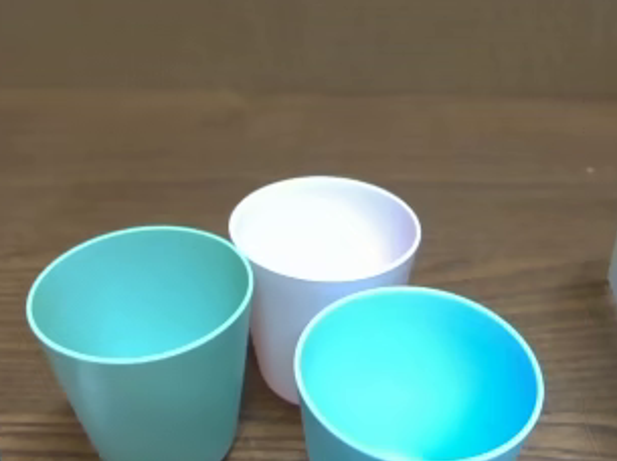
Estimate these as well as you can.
**Sweeping sideways from the photo's centre, which direction gets you to the teal cup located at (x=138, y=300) before you hit the edge, left or right?**
left

**If the teal cup were knocked straight sideways toward the farther of the photo's left and right edges, which edge would it head for, right or left?**
right

